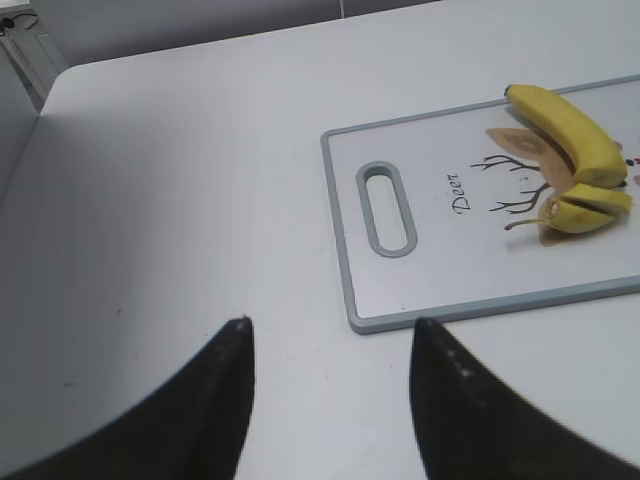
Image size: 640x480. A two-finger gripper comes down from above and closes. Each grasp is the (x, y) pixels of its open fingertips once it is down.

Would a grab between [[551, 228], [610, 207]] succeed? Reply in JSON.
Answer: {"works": false, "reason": "too_narrow"}

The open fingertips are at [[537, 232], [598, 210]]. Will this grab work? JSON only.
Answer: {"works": false, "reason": "finger_hits_object"}

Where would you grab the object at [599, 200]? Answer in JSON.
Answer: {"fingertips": [[550, 192], [610, 249]]}

